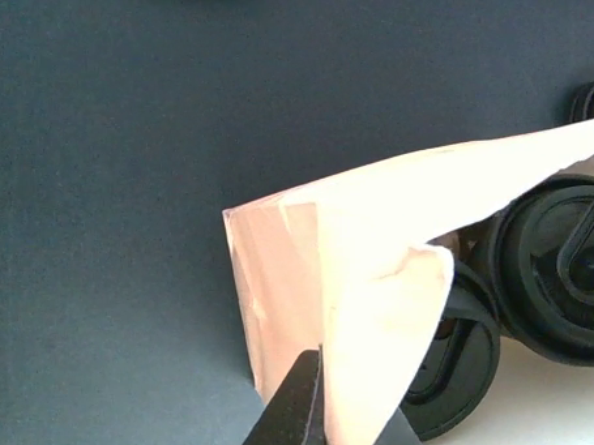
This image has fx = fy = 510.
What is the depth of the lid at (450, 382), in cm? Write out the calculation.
Physical span ~ 6.8 cm
Endpoints: (428, 439), (486, 292)
Apparent span = sqrt((486 - 428)**2 + (439 - 292)**2) = 158 px
Distance from the camera = focal length * physical span / apparent span = 510 * 6.8 / 158 = 21.9 cm
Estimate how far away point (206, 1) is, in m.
0.314
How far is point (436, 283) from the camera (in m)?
0.064
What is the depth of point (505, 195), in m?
0.076
